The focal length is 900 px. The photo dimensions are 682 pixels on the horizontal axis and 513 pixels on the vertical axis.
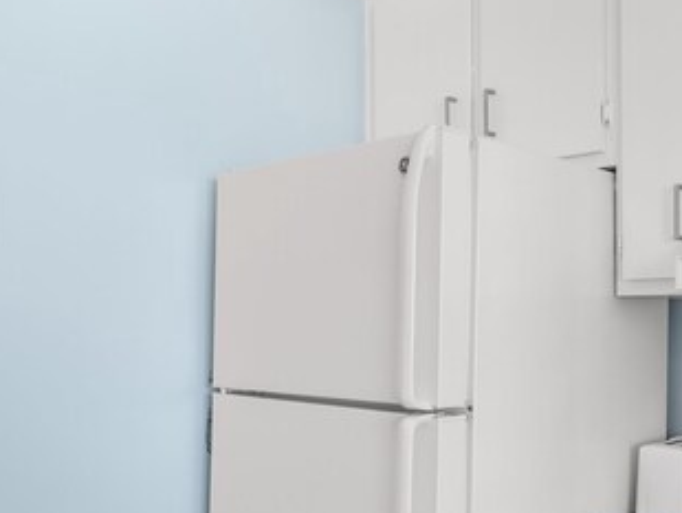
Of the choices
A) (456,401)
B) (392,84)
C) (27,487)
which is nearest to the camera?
(456,401)

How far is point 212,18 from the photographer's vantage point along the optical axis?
2447mm

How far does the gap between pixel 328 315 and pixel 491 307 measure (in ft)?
1.21

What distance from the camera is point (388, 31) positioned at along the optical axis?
266 cm

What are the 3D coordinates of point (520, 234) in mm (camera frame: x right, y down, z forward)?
(367, -45, 1828)

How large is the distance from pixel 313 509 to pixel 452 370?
0.48m

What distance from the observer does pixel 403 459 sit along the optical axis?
5.53 ft

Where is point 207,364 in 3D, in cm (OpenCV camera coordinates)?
(-33, 28, 237)

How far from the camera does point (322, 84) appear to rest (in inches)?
104

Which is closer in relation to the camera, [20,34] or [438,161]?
[438,161]

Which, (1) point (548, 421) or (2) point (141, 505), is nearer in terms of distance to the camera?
(1) point (548, 421)

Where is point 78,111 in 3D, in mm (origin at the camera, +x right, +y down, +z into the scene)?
(-589, -327, 2216)

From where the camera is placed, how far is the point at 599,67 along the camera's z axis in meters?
2.07

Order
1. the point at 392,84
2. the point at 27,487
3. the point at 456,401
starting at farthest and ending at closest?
1. the point at 392,84
2. the point at 27,487
3. the point at 456,401

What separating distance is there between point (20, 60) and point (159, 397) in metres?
0.82

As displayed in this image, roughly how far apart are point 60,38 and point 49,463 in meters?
0.96

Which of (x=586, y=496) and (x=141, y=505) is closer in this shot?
(x=586, y=496)

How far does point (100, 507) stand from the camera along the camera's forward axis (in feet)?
7.16

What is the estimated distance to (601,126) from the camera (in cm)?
206

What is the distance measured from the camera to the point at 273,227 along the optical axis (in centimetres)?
212

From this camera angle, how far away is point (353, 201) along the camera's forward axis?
6.25ft

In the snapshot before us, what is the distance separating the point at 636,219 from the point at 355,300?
0.66 metres

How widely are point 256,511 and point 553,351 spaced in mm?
791
